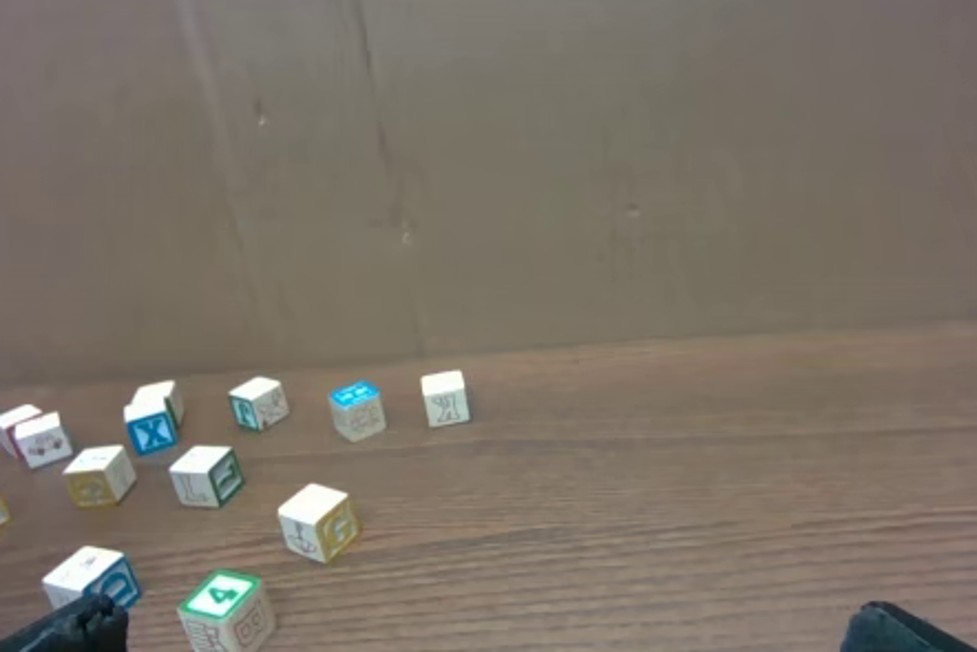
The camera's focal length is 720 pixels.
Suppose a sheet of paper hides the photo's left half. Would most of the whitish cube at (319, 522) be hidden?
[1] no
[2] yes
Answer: 2
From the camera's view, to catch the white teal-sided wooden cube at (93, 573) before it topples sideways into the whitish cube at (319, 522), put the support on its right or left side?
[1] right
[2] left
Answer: 1
